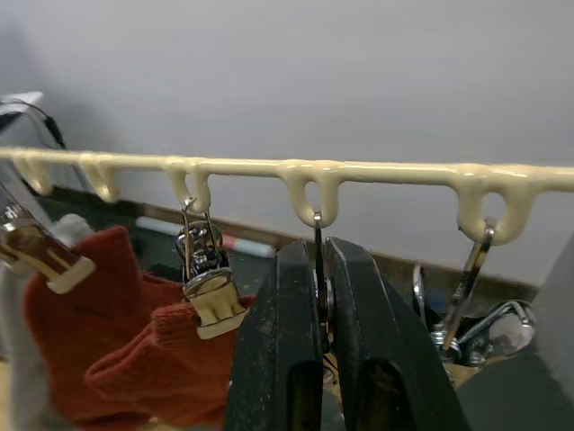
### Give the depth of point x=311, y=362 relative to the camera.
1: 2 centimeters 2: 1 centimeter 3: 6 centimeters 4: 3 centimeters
3

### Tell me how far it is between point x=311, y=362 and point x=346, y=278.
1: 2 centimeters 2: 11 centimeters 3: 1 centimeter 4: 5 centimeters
1

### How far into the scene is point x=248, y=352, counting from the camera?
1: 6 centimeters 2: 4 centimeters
1

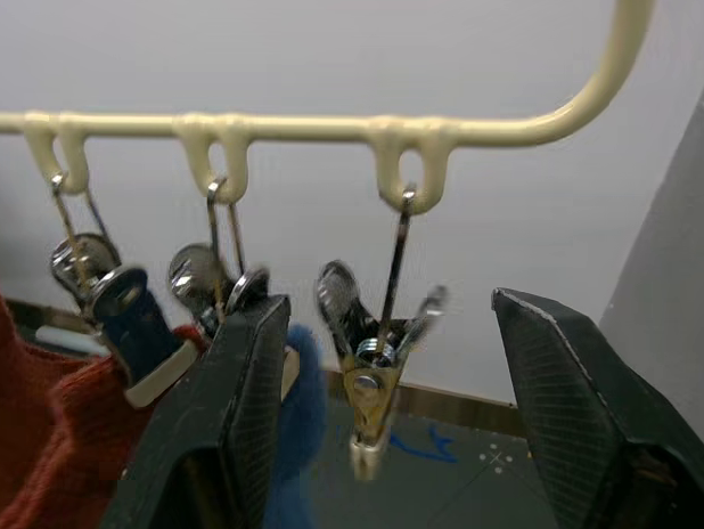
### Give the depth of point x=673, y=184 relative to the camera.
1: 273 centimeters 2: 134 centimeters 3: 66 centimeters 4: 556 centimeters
3

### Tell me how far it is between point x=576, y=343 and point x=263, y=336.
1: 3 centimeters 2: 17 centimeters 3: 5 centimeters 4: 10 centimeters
3

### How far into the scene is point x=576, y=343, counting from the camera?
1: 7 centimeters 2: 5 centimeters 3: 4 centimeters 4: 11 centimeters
1

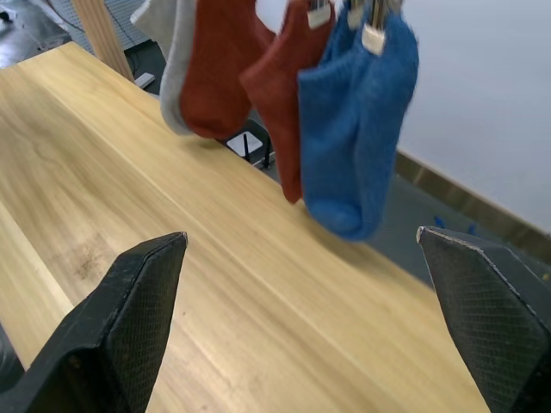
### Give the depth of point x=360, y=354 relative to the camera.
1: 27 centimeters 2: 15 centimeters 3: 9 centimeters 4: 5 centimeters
1

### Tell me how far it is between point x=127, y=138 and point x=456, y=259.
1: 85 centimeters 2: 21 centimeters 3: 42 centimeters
3

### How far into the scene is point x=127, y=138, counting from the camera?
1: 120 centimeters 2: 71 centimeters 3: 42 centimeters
3

